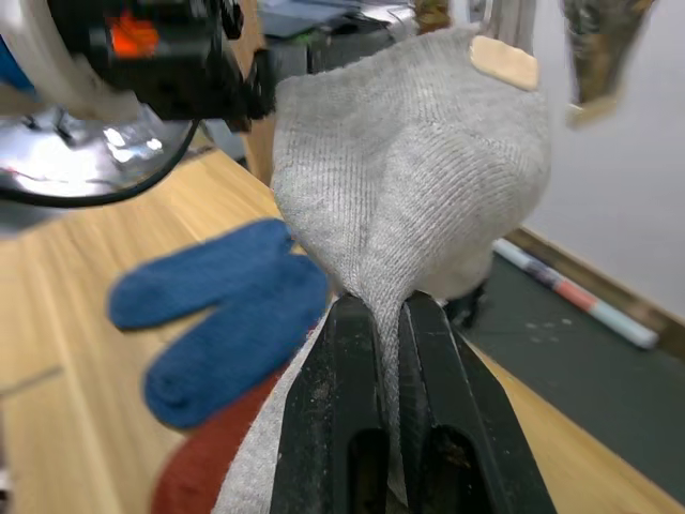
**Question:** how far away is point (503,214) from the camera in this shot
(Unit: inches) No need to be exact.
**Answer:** 4 inches.

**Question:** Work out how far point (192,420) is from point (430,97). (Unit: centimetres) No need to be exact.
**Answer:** 25 centimetres.

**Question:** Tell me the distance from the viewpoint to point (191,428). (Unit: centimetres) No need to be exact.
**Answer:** 27 centimetres.

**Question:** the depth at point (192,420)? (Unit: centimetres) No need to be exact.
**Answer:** 27 centimetres.

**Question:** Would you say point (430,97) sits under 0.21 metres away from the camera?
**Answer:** Yes.

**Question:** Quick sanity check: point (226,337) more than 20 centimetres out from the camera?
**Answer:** Yes.

